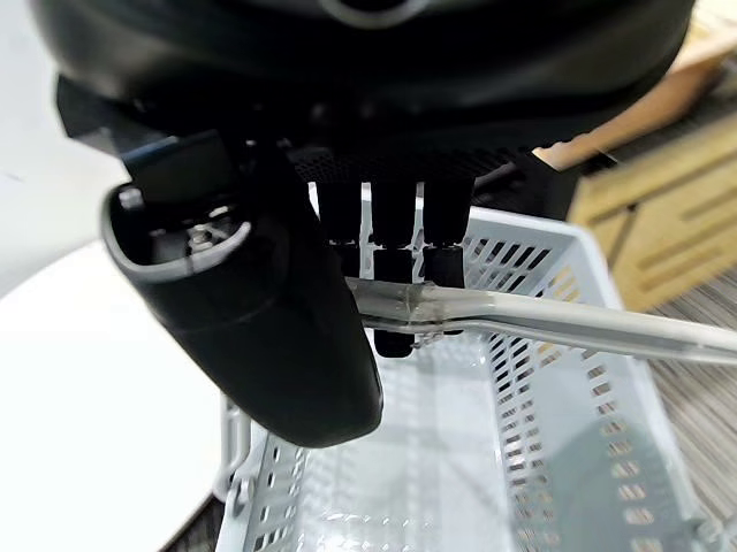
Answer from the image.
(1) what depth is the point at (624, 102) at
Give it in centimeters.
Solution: around 5.5 centimeters
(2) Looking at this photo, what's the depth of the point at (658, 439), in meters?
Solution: around 0.212 meters
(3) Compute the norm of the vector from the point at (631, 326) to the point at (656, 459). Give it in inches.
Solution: around 5.8 inches
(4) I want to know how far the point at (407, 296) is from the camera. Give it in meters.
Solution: around 0.103 meters
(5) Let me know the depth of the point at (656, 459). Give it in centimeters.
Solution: around 20.8 centimeters
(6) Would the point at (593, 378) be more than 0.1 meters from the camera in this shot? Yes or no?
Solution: yes
